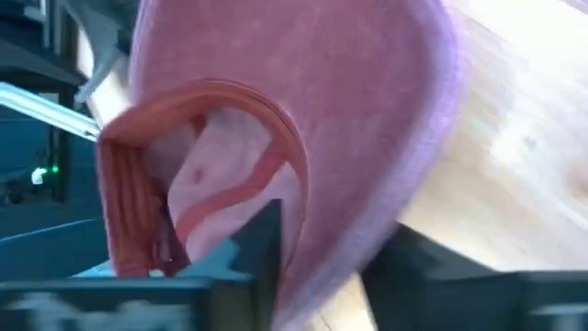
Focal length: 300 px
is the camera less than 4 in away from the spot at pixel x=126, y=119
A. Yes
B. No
B
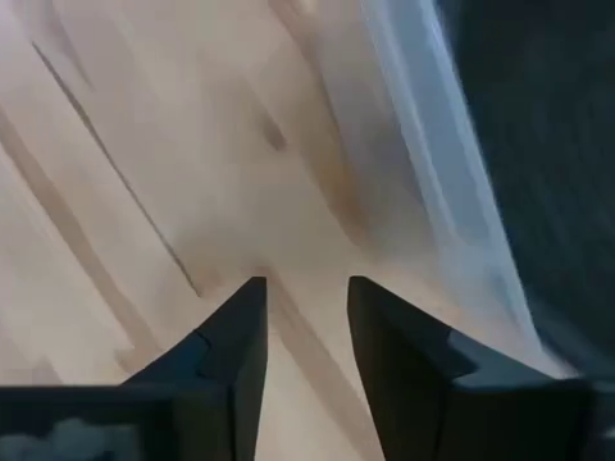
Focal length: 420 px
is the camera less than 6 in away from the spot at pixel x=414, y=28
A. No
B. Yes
A
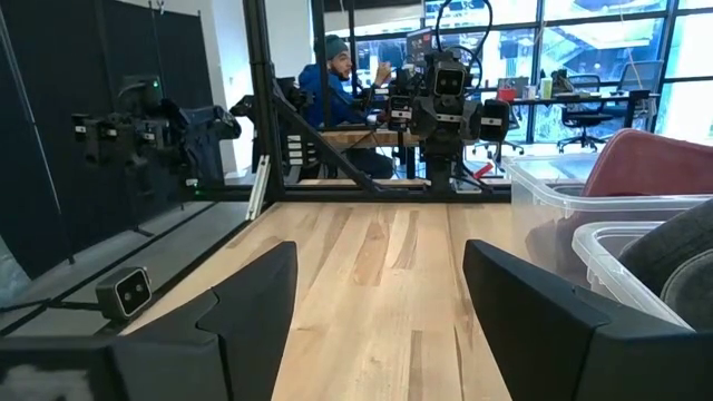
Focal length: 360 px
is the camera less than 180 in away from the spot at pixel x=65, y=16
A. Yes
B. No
A
